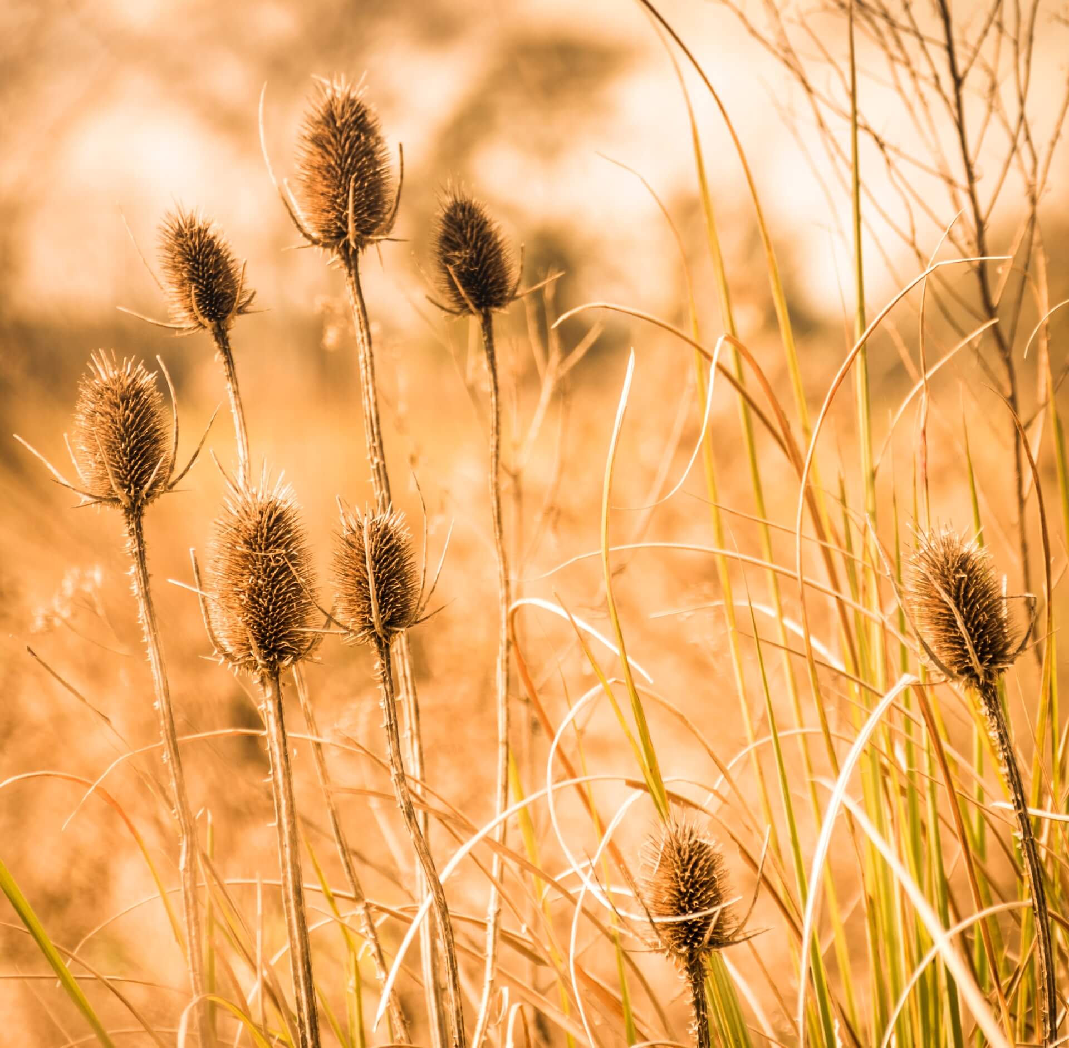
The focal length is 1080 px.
The thorny stem at [347, 860] or the brown dried plant at [381, 623], which one's closer?
Answer:
brown dried plant
